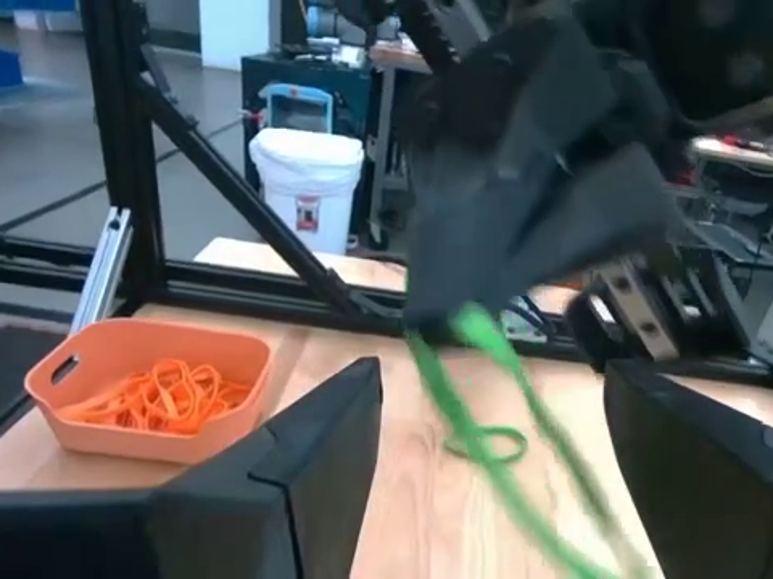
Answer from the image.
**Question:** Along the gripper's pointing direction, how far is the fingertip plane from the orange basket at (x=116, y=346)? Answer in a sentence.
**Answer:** The forward distance from the fingertips along the gripper's axis to the orange basket is 28.5 centimetres.

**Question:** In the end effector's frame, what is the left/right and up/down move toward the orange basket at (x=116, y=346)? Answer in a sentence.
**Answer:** In the gripper frame, pointing the fingers straight at the orange basket at (x=116, y=346) calls for a shift of 27.8 centimetres left and 13.5 centimetres down.

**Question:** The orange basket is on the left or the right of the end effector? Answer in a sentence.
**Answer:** With respect to the fingers, the orange basket is located on the left.

